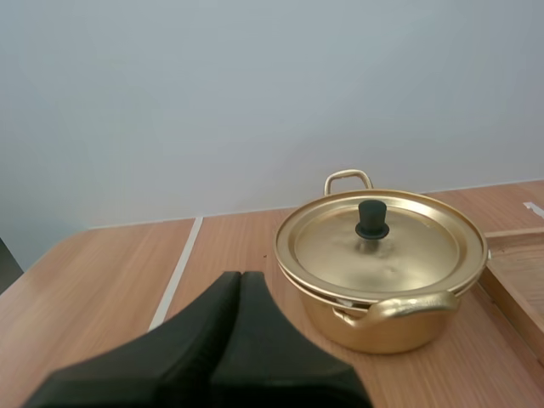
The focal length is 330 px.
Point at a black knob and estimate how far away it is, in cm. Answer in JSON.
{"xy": [371, 227], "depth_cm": 27.3}
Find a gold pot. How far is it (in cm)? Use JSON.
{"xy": [382, 263], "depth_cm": 24.8}
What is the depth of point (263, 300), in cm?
9.6
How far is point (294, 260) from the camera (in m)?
0.269
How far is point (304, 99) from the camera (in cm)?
42.8
